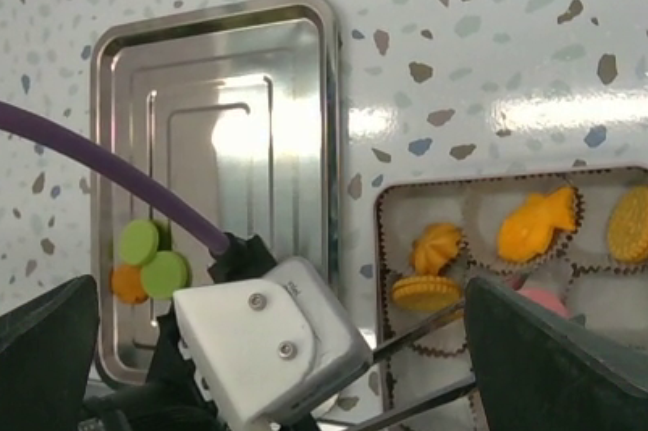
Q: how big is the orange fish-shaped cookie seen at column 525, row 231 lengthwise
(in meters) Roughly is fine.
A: The actual length of the orange fish-shaped cookie seen at column 525, row 231 is close to 0.06 meters.
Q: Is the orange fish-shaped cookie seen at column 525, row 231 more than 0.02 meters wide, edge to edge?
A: yes
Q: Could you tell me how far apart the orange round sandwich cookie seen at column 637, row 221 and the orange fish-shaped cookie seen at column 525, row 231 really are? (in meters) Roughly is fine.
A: The orange round sandwich cookie seen at column 637, row 221 and the orange fish-shaped cookie seen at column 525, row 231 are 0.07 meters apart.
